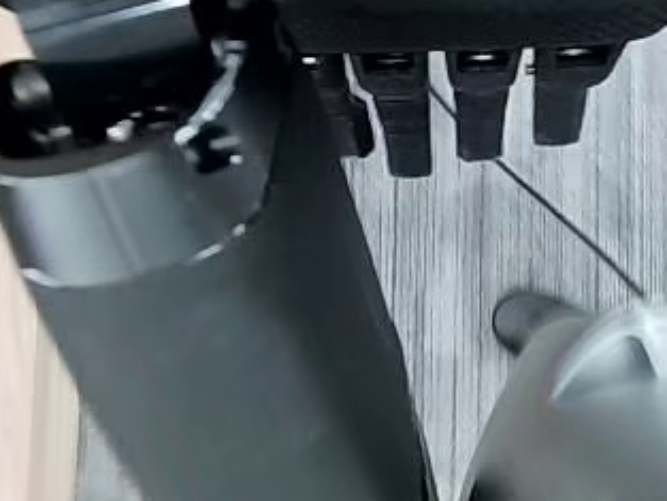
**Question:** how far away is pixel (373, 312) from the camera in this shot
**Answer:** Approximately 7.9 cm.

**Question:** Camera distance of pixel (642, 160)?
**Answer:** 52.3 cm from the camera.

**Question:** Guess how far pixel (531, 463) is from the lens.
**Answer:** 10.2 cm.

